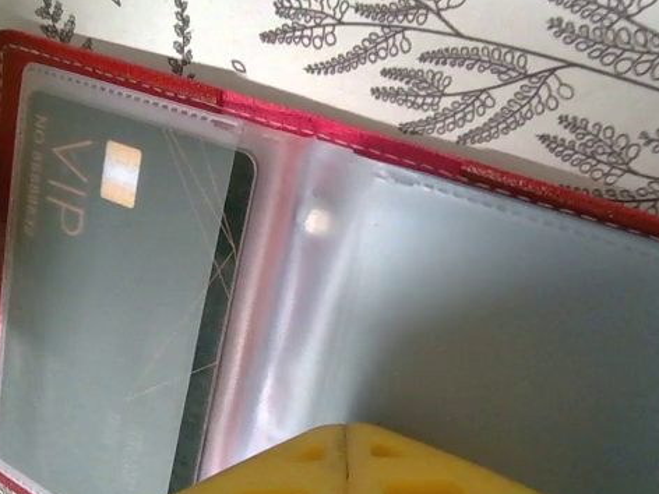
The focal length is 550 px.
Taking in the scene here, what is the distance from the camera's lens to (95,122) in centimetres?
10.6

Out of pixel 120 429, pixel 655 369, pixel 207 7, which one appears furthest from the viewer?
pixel 120 429

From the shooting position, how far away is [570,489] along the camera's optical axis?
0.083 metres

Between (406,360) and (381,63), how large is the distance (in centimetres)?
4.8

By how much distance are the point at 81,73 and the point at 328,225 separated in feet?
0.192

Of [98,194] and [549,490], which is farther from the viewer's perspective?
[98,194]

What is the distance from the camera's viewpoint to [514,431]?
8.5 cm

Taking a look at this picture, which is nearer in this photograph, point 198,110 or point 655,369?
point 655,369

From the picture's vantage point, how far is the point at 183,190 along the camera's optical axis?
10.0 cm

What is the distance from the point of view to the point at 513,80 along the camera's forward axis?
3.09 inches

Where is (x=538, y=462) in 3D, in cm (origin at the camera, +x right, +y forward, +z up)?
(3.3, 8.4, -3.4)

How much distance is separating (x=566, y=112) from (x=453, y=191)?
1.9cm

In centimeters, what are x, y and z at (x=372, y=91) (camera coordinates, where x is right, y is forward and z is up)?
(0.7, 8.7, 2.5)

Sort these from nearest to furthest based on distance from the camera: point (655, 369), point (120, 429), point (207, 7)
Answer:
1. point (655, 369)
2. point (207, 7)
3. point (120, 429)

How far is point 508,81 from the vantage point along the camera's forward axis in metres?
0.079

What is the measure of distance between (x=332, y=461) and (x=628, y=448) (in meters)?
0.043

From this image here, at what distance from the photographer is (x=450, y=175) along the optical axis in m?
0.084

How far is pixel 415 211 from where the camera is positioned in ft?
0.281

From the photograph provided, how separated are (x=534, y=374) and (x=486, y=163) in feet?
0.108

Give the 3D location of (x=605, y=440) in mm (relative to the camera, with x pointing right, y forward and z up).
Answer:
(41, 80, -29)

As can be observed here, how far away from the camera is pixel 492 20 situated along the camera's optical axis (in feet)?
0.256

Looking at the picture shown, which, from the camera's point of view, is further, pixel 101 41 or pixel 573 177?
pixel 101 41
